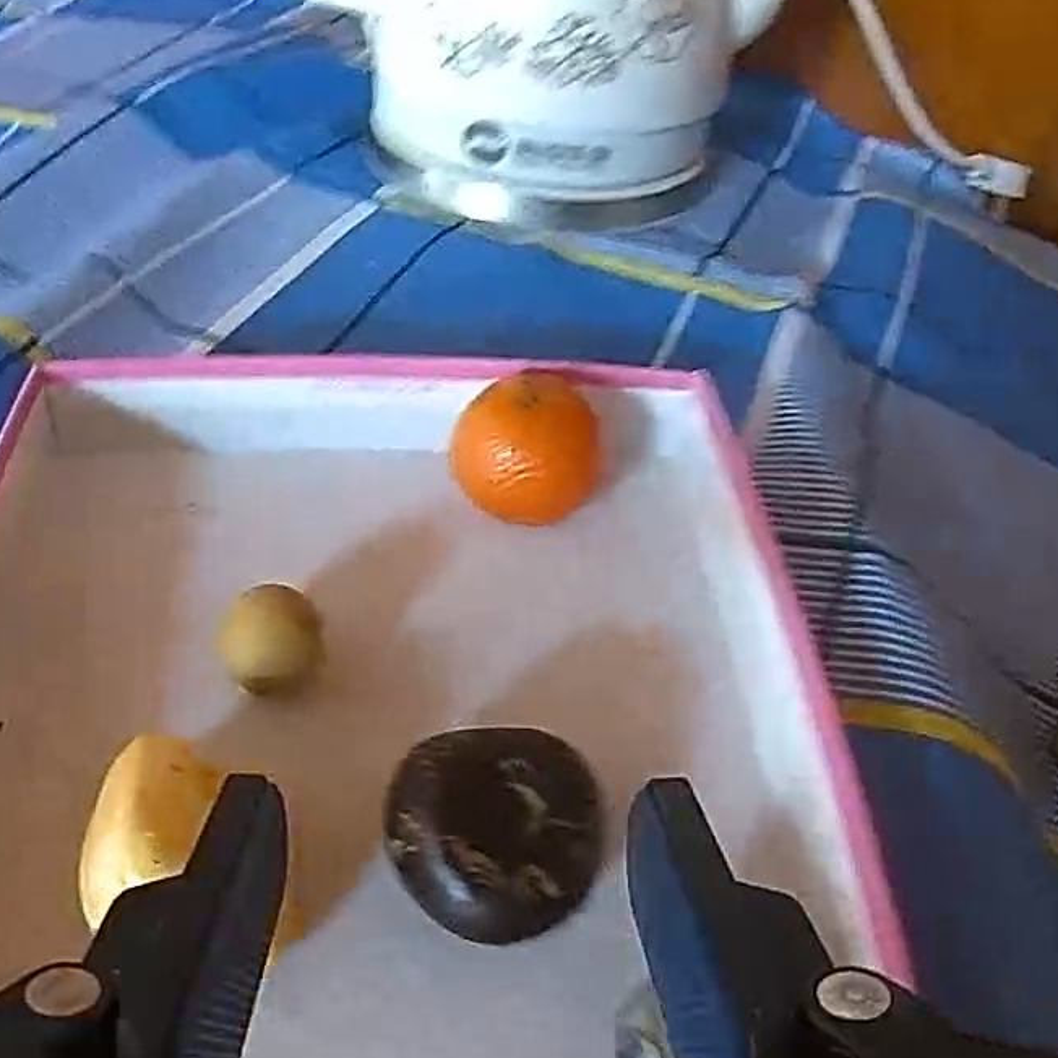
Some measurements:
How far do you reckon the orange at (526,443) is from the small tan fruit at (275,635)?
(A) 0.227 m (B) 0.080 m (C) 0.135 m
(B) 0.080 m
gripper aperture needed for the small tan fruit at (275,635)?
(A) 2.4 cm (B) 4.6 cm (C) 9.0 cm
(A) 2.4 cm
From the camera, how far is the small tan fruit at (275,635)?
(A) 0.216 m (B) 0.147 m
(A) 0.216 m
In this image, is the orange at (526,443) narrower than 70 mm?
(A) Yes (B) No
(A) Yes
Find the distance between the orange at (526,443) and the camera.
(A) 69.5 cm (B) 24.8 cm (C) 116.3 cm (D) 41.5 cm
(B) 24.8 cm
